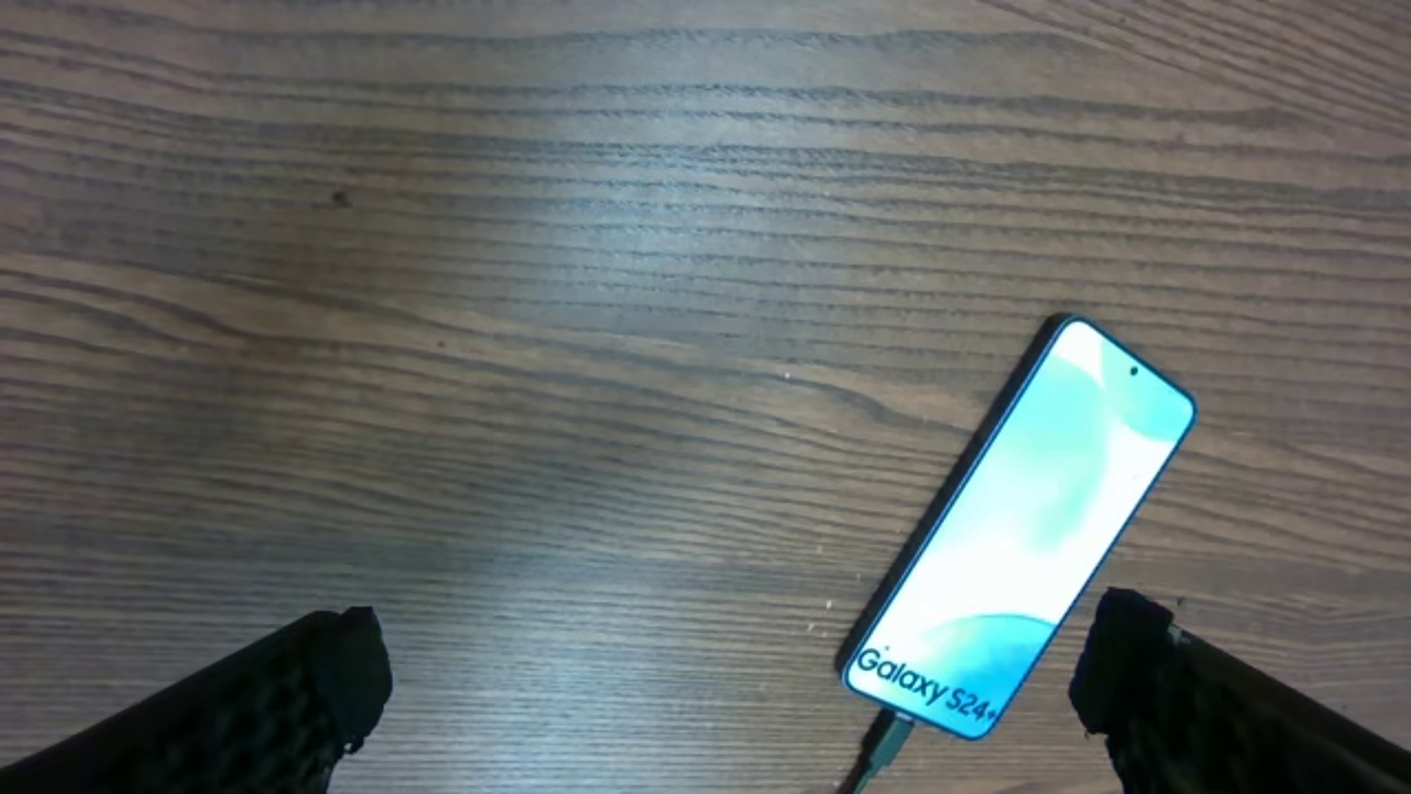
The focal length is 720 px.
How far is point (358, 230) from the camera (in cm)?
19.3
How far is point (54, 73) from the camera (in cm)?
17.0
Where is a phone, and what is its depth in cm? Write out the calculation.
Position in the image: (1090, 420)
Edges: (899, 711), (1132, 354)
Apparent size = sqrt((1132 - 899)^2 + (711 - 354)^2) = 426 px
Actual size ≈ 15.5 cm
Distance from the camera = focal length * actual size / apparent size = 720 * 15.5 / 426 = 26.2 cm
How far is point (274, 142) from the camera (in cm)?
18.4
